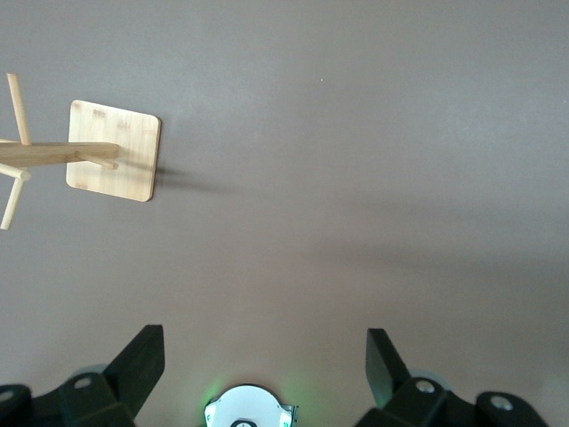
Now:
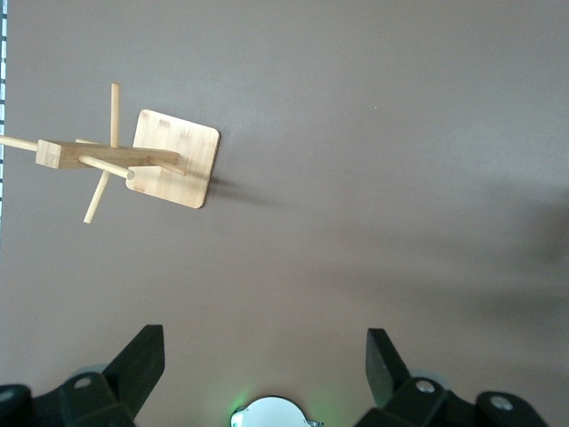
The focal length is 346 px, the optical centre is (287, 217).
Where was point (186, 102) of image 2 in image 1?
[120, 89]
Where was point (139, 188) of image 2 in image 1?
[81, 184]
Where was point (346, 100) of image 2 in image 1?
[290, 75]
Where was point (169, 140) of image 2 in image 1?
[106, 132]
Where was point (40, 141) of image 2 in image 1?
out of view
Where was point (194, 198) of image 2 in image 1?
[140, 191]
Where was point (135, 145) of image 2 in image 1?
[71, 139]
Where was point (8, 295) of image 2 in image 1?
out of view
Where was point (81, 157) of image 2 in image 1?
out of view
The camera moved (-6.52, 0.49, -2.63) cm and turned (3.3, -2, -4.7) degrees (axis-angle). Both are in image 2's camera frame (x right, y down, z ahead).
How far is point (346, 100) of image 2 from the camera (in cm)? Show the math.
Same point in image 1: (290, 75)
Lens distortion: small
Without the rotation = (290, 75) rotated by (-3.3, 2, 4.7) degrees = (312, 99)
Disparity in x = 312 − 346 = -34 px
Pixels from centre = 312 − 287 = 25 px
Depth = (focal length × move right − pixels from centre × move ahead) / disparity = (346 × (-6.52) − 25 × (-2.63)) / (-34) = (-2255.92 − (-65.75)) / (-34) = -2190.17 / (-34) = 64.4 cm
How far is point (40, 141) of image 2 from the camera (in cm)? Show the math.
Same point in image 1: out of view, so can't triangulate
Estimated depth ≈ 34.6 cm
